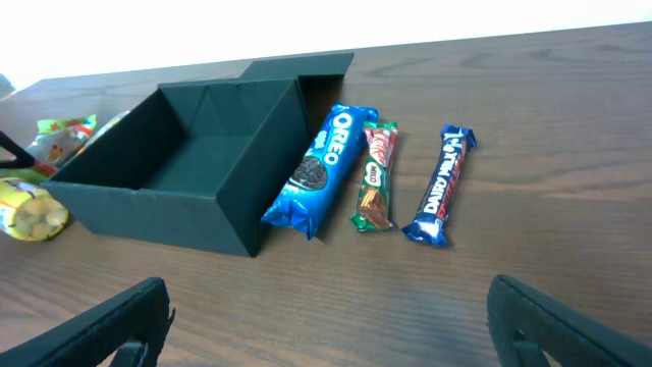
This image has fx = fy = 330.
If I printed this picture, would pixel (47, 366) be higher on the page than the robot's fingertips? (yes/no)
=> No.
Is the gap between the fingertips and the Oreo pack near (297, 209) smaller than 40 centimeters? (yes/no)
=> Yes.
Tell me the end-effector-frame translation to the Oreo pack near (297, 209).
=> Left: 2.2 centimeters / down: 6.3 centimeters / forward: 16.7 centimeters.
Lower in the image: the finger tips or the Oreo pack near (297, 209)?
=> The finger tips.
